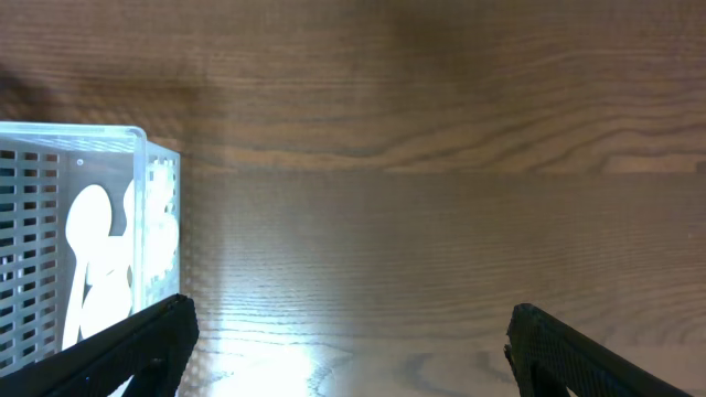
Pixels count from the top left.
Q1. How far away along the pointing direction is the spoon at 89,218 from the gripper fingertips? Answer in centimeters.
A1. 21.4

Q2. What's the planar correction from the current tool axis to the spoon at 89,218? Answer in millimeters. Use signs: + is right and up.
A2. [-240, -82]

